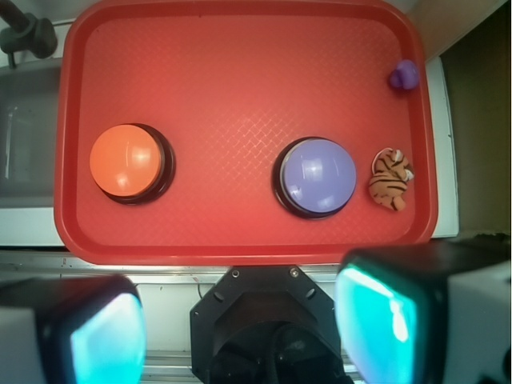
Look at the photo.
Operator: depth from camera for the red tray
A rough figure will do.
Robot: Estimated at 30 cm.
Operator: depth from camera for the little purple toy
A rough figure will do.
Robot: Estimated at 28 cm.
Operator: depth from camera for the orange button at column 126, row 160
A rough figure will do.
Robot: Estimated at 25 cm.
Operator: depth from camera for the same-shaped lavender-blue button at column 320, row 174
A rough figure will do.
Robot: Estimated at 25 cm.
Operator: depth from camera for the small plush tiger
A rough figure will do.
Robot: Estimated at 28 cm.
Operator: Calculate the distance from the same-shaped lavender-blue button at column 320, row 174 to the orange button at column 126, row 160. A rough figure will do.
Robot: approx 19 cm
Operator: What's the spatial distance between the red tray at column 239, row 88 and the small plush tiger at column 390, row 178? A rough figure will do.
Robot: Straight line: 19 cm.
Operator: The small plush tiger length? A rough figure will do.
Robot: Approximately 6 cm.
